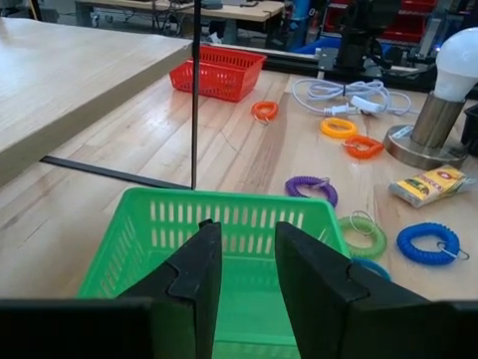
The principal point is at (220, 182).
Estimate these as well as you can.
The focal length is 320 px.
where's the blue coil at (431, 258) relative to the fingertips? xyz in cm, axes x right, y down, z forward (16.8, 4.5, 16.0)
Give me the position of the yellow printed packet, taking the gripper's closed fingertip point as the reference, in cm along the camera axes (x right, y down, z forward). (23.2, -2.1, 23.6)
